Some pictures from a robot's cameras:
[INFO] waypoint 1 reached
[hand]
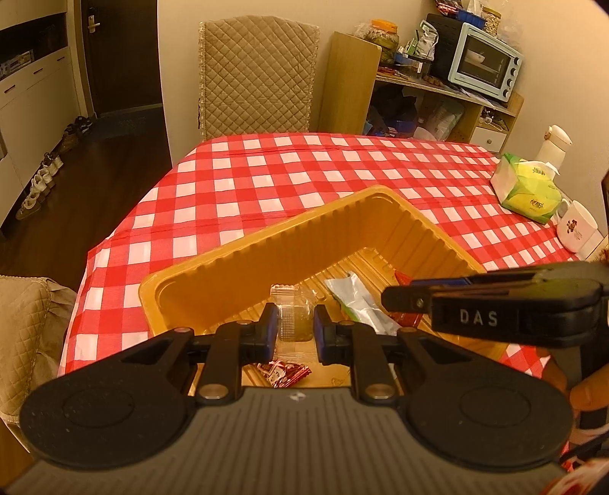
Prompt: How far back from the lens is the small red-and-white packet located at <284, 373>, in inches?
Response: The camera sees the small red-and-white packet located at <284, 373> at a depth of 8.2 inches.

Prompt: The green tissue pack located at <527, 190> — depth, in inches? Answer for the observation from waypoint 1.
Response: Looking through the camera, the green tissue pack located at <527, 190> is about 15.6 inches away.

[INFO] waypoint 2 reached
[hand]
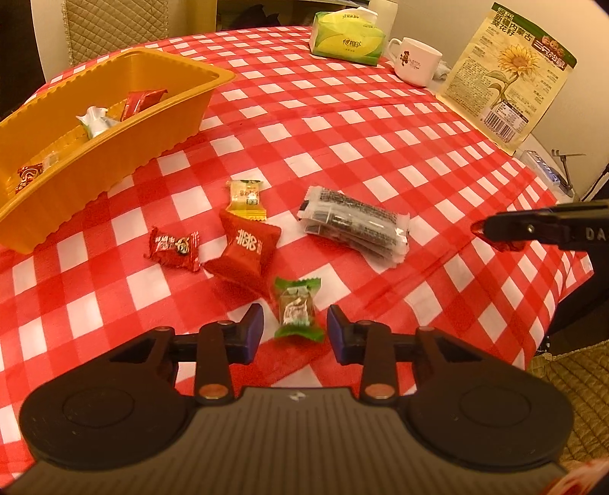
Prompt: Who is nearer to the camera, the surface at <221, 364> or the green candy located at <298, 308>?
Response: In the comparison between the surface at <221, 364> and the green candy located at <298, 308>, the closer to the camera is the surface at <221, 364>.

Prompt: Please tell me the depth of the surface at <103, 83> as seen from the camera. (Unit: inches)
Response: In this image, the depth of the surface at <103, 83> is roughly 10.4 inches.

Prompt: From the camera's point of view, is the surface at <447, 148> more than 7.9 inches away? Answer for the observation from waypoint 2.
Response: Yes

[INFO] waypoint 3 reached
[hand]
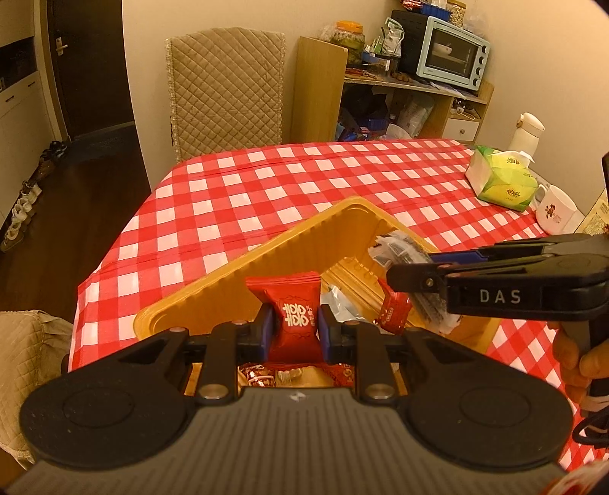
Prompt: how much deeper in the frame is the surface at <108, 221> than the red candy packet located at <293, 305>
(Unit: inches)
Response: The surface at <108, 221> is farther from the camera than the red candy packet located at <293, 305> by 48.2 inches.

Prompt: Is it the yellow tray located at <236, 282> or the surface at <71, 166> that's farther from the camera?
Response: Of the pair the yellow tray located at <236, 282> and the surface at <71, 166>, the one farther out is the surface at <71, 166>.

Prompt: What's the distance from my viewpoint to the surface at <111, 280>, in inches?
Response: The surface at <111, 280> is at a depth of 11.3 inches.

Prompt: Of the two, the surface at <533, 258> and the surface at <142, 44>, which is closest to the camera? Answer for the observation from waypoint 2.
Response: Between the surface at <533, 258> and the surface at <142, 44>, the one that comes first in depth is the surface at <533, 258>.

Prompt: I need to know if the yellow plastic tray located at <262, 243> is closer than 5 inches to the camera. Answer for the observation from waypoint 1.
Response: No

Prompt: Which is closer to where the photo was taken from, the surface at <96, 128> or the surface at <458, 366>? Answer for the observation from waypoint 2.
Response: The nearer to the camera, of the surface at <96, 128> and the surface at <458, 366>, is the surface at <458, 366>.

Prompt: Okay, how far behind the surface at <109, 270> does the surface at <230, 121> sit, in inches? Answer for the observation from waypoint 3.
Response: Relative to the surface at <109, 270>, the surface at <230, 121> is further back by 27.1 inches.

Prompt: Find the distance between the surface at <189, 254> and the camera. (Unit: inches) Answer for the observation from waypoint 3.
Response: The camera sees the surface at <189, 254> at a depth of 12.8 inches.

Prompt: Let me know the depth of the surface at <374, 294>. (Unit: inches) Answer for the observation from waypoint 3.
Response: The depth at the surface at <374, 294> is 12.2 inches.

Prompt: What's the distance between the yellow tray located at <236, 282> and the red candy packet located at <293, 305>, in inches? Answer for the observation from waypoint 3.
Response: As the crow flies, the yellow tray located at <236, 282> to the red candy packet located at <293, 305> is 4.3 inches.

